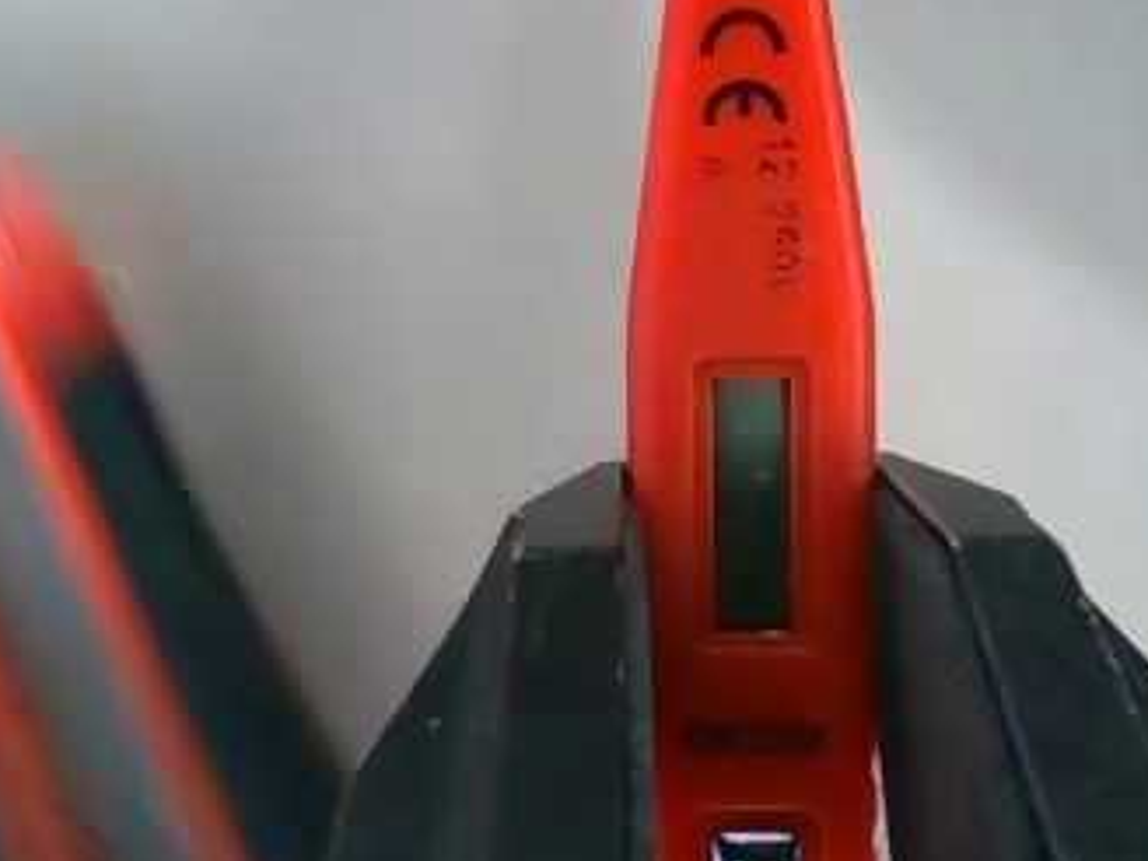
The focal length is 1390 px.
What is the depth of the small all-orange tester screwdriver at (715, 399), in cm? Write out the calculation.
Real size ≈ 1.6 cm
Opposite edges: (627, 400), (872, 398)
Size in the image = √((872 − 627)² + (400 − 398)²) = 245 px
Depth = focal length × real size / size in the image = 1390 × 1.6 / 245 = 9.1 cm
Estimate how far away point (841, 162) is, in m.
0.090
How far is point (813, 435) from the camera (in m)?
0.088
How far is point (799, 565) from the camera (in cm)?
8.8
